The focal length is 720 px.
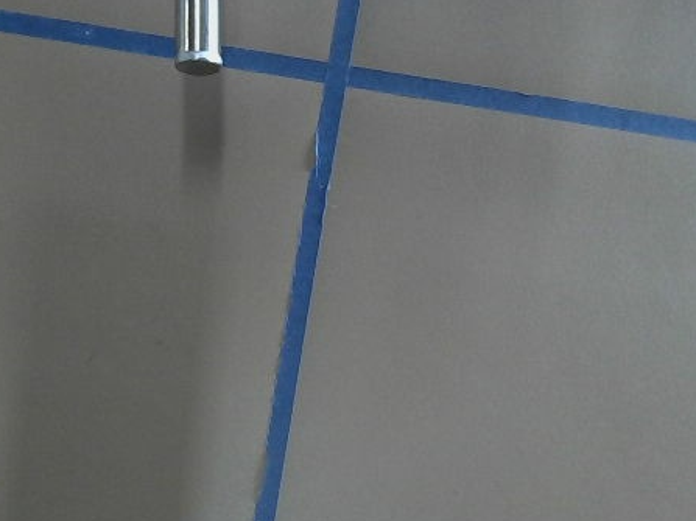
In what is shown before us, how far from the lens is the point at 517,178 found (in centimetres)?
34.3

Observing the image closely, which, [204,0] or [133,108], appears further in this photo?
[133,108]

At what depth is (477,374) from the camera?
34.6cm

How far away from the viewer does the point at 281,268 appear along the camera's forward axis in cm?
33.8

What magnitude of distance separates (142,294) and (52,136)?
0.09 m

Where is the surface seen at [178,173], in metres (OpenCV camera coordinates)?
(-0.080, -0.041, 0.333)

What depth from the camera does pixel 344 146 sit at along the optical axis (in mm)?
338

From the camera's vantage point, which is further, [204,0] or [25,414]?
[25,414]

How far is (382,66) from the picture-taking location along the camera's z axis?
337 mm

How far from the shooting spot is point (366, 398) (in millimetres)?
343

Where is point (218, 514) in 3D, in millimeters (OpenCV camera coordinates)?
(-61, 120, 341)

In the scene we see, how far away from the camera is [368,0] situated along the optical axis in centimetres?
33.6

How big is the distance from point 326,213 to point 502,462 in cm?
14.4

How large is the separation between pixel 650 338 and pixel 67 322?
27.5 centimetres

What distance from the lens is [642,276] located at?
349mm

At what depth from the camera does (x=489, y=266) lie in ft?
1.13

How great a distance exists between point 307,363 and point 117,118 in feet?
0.48

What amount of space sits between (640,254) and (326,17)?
7.30 inches

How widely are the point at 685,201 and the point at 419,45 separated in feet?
0.48

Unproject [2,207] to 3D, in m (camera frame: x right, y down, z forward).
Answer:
(-0.162, -0.025, 0.329)

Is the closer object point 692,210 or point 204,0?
point 204,0
